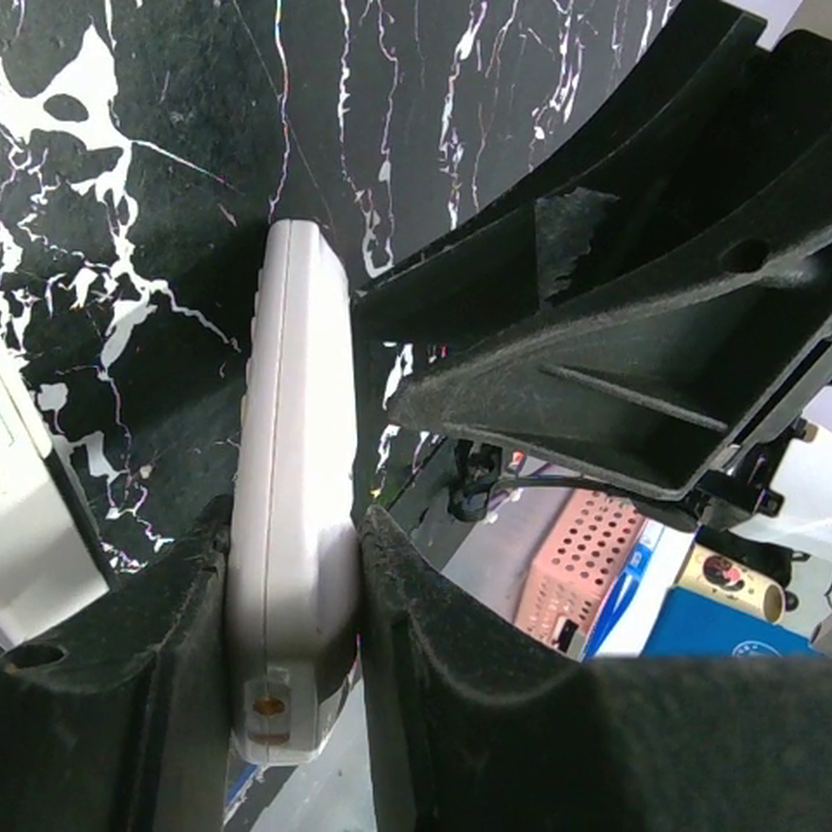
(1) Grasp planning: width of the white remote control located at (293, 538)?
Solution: 0.8 in.
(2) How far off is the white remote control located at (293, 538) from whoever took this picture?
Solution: 4.5 in.
